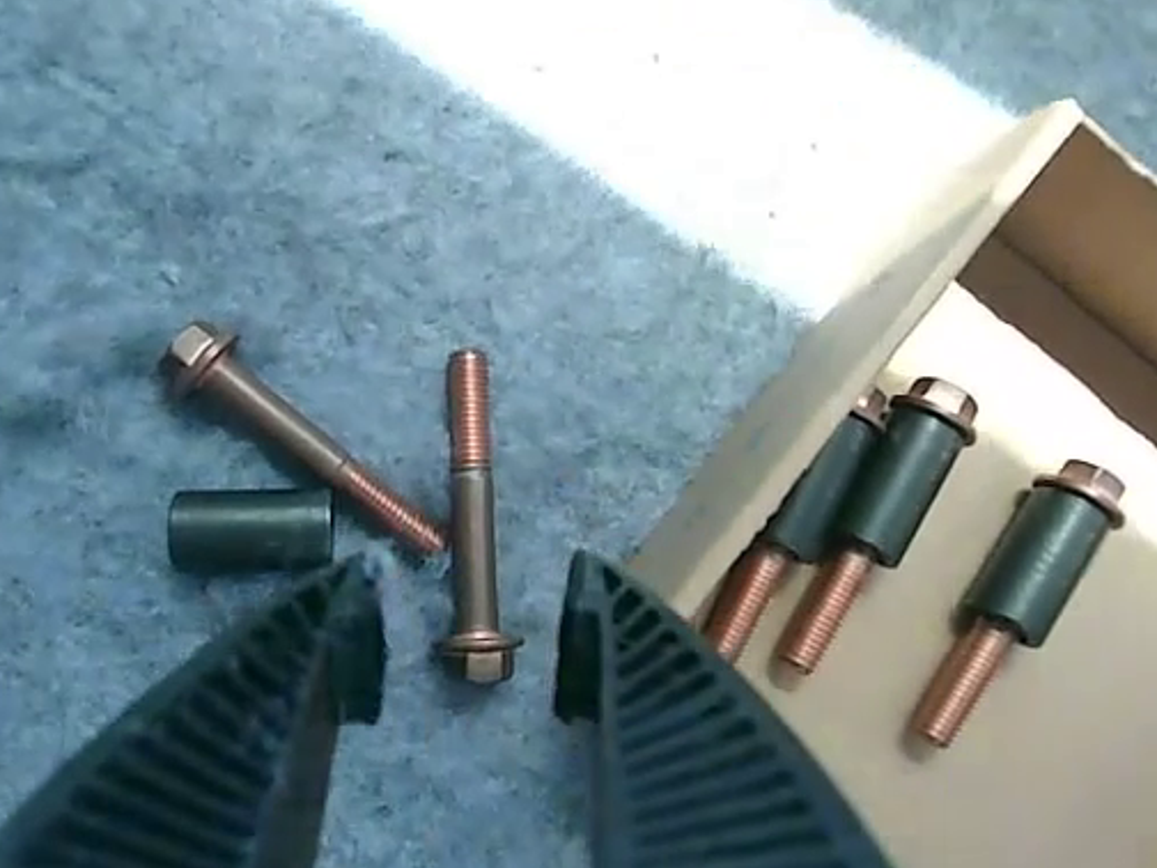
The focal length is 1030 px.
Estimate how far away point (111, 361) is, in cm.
23.7
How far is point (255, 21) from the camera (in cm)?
25.2
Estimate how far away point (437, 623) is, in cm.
23.8
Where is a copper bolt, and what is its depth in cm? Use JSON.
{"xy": [972, 664], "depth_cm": 23.9}
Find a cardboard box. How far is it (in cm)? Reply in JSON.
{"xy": [1022, 290], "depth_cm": 26.3}
